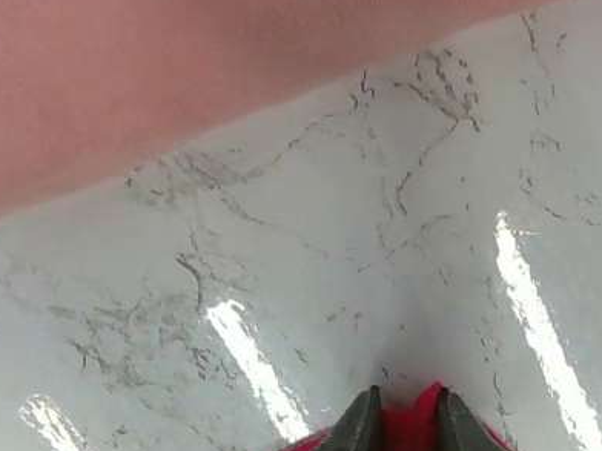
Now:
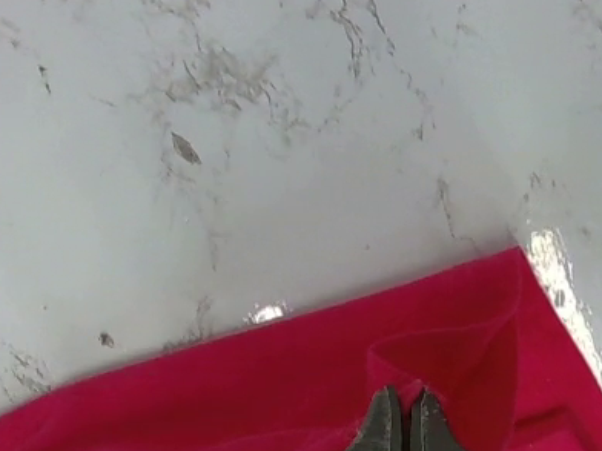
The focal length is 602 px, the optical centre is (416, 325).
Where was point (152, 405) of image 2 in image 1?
out of view
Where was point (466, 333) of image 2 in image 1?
out of view
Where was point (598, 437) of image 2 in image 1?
out of view
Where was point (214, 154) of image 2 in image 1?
out of view
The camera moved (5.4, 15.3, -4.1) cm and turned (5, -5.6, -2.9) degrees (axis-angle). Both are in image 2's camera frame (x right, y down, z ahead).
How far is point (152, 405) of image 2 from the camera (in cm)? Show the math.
Match in image 1: out of view, so can't triangulate
Estimated depth ~ 22.9 cm
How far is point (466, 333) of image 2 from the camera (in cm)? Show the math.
Match in image 1: out of view, so can't triangulate
Estimated depth ~ 20.8 cm
